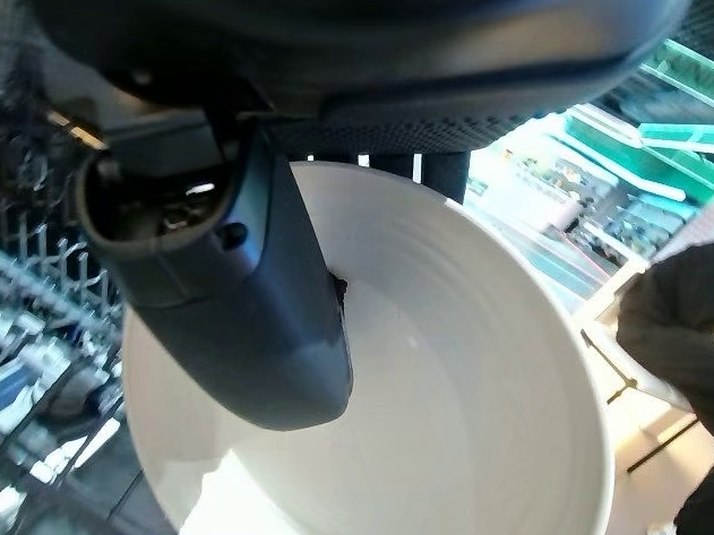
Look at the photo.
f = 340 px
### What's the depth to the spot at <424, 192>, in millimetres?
Around 99 millimetres.

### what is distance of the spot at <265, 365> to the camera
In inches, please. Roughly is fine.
Around 3 inches.

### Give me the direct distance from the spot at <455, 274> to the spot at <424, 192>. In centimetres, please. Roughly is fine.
Around 3 centimetres.

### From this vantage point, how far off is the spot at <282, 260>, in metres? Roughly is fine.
Around 0.06 metres.

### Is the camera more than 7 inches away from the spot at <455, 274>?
No.

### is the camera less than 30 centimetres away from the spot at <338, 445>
Yes.

